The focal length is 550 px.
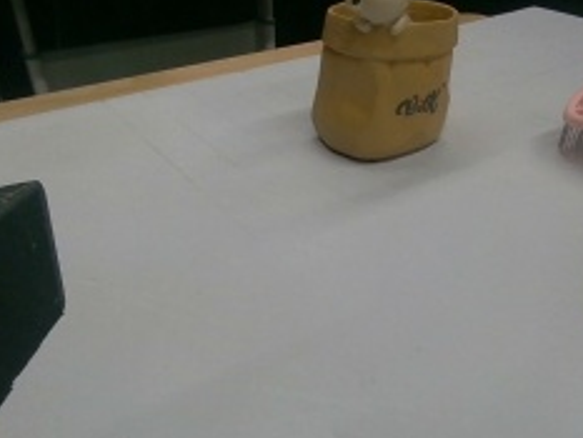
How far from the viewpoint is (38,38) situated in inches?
61.04

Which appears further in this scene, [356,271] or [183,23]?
[183,23]

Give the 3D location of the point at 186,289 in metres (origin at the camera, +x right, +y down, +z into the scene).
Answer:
(-0.044, 0.030, 0.230)

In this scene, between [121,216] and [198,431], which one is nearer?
[198,431]

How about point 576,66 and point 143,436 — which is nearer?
point 143,436

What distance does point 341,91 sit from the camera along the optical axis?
1.025 ft

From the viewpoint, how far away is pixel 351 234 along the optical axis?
26.3cm

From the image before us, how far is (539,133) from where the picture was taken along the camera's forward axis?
356 mm

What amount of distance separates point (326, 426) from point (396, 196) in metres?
0.150

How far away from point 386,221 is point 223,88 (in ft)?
0.717

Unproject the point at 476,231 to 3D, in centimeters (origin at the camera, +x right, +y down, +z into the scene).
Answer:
(9.0, 0.6, 26.3)

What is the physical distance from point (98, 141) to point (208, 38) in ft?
5.228

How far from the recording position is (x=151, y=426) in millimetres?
173

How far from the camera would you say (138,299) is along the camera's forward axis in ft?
0.736

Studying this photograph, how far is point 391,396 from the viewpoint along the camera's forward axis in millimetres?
181

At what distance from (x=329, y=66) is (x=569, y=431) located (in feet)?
0.737

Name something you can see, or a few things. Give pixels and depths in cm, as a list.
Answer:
- tan pot [384,76]: 29.9 cm

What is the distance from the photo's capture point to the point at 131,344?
0.204 metres
